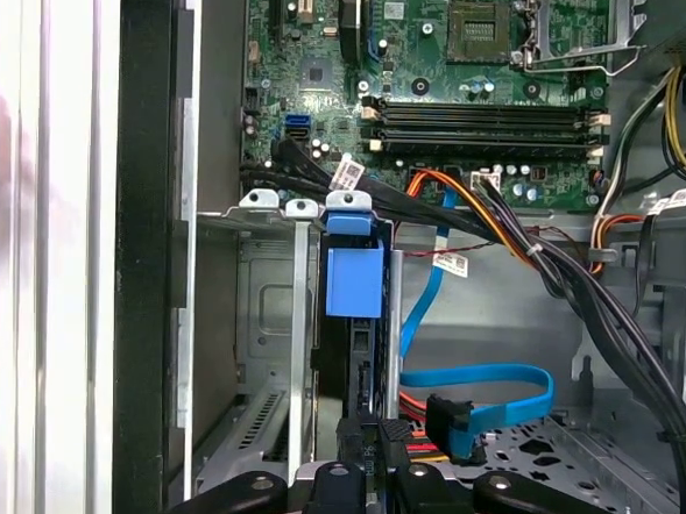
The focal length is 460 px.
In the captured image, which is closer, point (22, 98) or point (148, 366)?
point (148, 366)

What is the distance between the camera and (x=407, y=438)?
0.460 feet

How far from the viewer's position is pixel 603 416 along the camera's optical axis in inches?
12.16

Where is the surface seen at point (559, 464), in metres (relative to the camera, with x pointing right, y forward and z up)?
(0.125, 0.263, -0.120)

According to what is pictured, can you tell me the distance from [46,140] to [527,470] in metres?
0.400

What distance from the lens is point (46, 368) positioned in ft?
1.141

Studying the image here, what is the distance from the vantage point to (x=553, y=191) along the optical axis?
0.318 m

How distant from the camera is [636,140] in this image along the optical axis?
0.322 m

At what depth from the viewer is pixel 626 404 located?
28.6cm

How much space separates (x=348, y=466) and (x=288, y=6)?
11.79 inches

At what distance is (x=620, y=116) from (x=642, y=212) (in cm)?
6.9

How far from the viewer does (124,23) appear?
0.537 feet

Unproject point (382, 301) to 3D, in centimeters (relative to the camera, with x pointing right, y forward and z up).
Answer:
(1.6, 18.6, -1.8)

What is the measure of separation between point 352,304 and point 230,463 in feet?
0.333

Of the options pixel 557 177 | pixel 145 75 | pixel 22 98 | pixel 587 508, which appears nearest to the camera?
pixel 587 508

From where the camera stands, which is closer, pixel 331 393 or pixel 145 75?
pixel 145 75

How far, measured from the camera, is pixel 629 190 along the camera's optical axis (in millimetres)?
322

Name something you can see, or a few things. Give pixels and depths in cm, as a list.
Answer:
- metal drive cage (268, 280): 33.7 cm
- disk (352, 283): 17.9 cm
